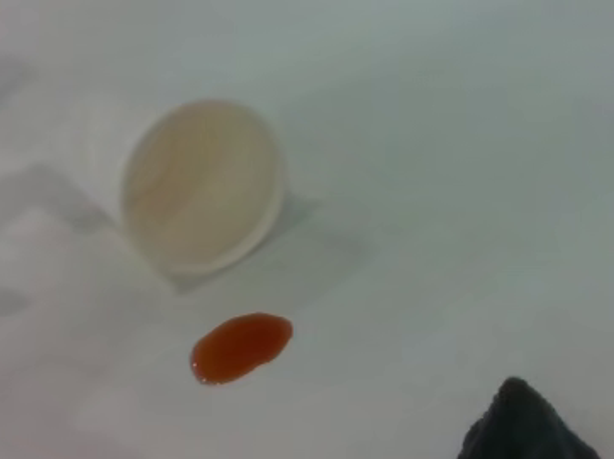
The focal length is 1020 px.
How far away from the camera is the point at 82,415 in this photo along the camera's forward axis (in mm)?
381

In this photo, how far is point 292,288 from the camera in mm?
412

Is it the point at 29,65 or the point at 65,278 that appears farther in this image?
the point at 29,65

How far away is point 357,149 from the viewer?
0.481 meters

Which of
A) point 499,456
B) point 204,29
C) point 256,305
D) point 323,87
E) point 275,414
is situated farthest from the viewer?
point 204,29

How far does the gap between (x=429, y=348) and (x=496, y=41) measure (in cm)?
22.4

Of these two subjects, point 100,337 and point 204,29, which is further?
point 204,29

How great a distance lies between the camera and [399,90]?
0.515 m

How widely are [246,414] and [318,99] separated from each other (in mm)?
207

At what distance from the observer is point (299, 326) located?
39.4 centimetres

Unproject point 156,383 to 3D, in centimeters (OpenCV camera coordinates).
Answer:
(-5.4, 5.6, 38.6)

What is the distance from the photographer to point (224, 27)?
1.983ft

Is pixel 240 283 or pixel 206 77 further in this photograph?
pixel 206 77

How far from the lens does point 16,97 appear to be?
580 millimetres

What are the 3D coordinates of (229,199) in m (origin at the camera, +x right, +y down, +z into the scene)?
(-0.031, -0.013, 0.425)

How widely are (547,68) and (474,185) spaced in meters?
0.101

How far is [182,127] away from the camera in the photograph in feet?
1.298

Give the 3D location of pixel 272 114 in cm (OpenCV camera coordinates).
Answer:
(-1.8, -5.8, 52.0)

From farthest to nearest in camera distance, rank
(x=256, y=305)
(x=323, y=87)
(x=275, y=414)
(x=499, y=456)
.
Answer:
(x=323, y=87) > (x=256, y=305) > (x=275, y=414) > (x=499, y=456)

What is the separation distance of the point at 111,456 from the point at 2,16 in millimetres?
392

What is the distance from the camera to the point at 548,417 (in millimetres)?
300

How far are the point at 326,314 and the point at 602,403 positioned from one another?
11.2cm

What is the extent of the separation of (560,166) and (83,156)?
200 millimetres
